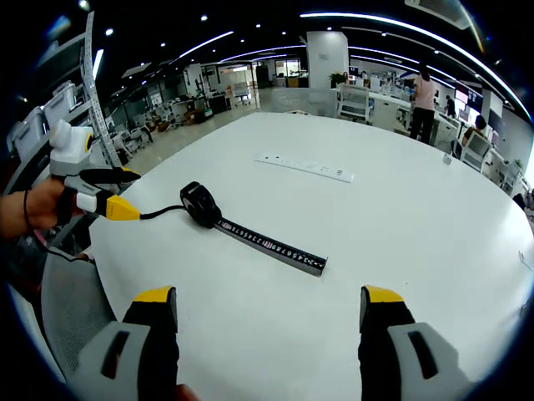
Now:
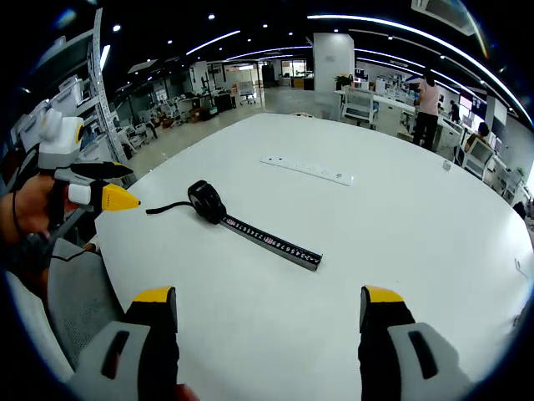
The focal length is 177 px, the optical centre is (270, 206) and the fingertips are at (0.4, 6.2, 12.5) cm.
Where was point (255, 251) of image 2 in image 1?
[254, 255]
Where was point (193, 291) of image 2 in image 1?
[191, 294]
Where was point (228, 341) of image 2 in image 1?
[226, 341]
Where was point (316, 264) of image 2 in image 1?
[320, 269]
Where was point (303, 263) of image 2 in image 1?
[306, 268]
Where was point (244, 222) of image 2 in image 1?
[240, 225]
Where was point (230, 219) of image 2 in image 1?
[226, 222]
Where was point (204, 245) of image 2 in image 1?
[200, 249]
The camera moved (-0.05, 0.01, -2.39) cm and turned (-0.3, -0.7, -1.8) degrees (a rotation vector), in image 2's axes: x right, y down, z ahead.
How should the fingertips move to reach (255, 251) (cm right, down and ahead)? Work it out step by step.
In image 1: (254, 255)
Lens distortion: small
With the camera's turn undone = (254, 255) rotated by (0.3, 0.7, 1.8) degrees = (255, 253)
Shift in y = 253 − 251 = 2 px, too small to triangulate
Depth by eye ≈ 32.6 cm
Right of the camera = (x − centre x) × depth ÷ focal length = (255 − 270) × 32.6 ÷ 177 = -2.8 cm
Down from the camera = (y − centre y) × depth ÷ focal length = (251 − 206) × 32.6 ÷ 177 = 8.3 cm
From the fingertips = (right, down, depth) − fingertips = (-2.8, 8.3, 32.6) − (0.4, 6.2, 12.5) = (-3.2, 2.1, 20.1) cm
If I closed now, would that point be between the fingertips? no
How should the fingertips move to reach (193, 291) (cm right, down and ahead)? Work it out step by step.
In image 1: (191, 294)
Lens distortion: too large to triangulate
Depth by eye ≈ 26.8 cm
Right of the camera ≈ -13.6 cm
Down from the camera ≈ 15.0 cm
From the fingertips = (right, down, depth) − fingertips = (-13.6, 15.0, 26.8) − (0.4, 6.2, 12.5) = (-14.0, 8.8, 14.3) cm
If I closed now, would that point be between the fingertips? no
